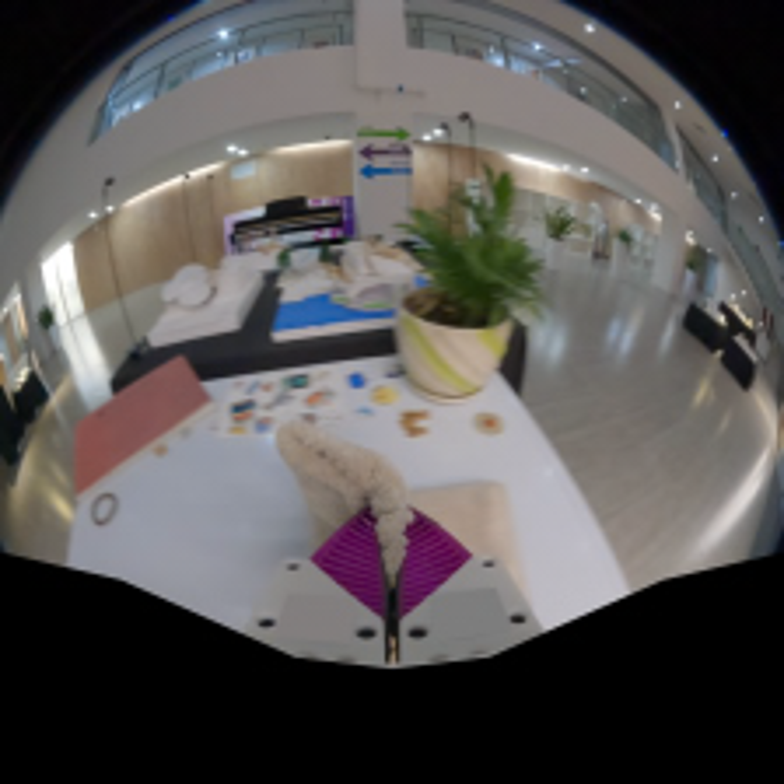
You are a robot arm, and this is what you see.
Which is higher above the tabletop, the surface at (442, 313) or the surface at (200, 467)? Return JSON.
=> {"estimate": "surface at (442, 313)"}
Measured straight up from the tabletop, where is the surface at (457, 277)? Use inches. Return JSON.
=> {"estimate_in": 8.2}
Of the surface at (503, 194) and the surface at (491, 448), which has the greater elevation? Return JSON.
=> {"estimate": "surface at (503, 194)"}
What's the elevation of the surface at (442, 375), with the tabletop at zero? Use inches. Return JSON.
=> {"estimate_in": 2.8}
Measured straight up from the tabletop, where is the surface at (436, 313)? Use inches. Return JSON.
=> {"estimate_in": 4.9}
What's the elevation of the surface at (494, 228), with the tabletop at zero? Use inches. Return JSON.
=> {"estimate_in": 10.8}
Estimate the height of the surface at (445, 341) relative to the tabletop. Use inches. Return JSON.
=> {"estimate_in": 5.1}
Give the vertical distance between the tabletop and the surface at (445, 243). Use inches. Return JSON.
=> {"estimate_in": 9.8}
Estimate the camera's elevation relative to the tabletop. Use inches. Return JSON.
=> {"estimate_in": 13.0}
